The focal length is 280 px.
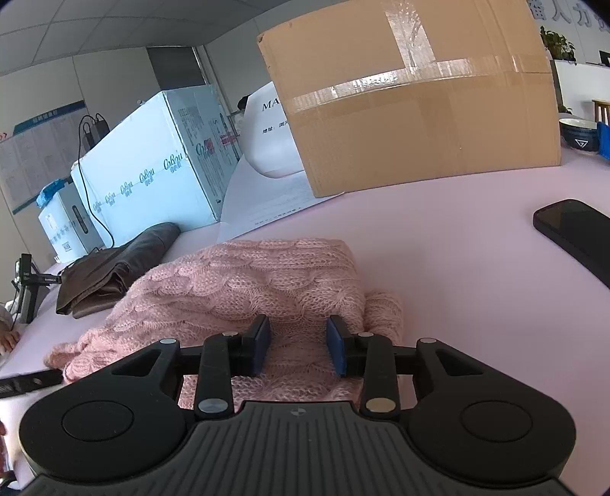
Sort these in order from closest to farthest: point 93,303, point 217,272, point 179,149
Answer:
point 217,272 → point 93,303 → point 179,149

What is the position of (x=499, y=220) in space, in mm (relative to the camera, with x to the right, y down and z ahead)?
(201, -37, 229)

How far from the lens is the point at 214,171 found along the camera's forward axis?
0.520 meters

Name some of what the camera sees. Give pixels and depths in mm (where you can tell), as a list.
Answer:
- light blue box (152, 179): 518 mm
- paper sheet (266, 210): 477 mm
- white bag (266, 133): 626 mm
- black phone (575, 233)
- black stand (26, 286)
- large cardboard box (419, 110): 317 mm

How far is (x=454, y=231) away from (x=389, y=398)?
0.764 feet

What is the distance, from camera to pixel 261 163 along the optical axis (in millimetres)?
638

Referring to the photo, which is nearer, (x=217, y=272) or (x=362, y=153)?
(x=217, y=272)

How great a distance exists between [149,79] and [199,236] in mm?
3884

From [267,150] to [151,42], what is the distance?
4020 mm

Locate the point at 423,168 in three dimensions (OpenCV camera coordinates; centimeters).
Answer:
(18.0, -12.8, 36.3)

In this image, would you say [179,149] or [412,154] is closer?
[412,154]

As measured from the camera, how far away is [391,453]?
0.042m

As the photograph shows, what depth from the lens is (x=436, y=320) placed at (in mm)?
167

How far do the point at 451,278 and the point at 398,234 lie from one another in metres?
0.093

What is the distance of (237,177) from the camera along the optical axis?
0.578 m

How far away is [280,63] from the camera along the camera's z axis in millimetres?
340

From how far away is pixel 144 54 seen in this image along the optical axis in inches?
109.99

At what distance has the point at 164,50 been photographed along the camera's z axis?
3.106 m
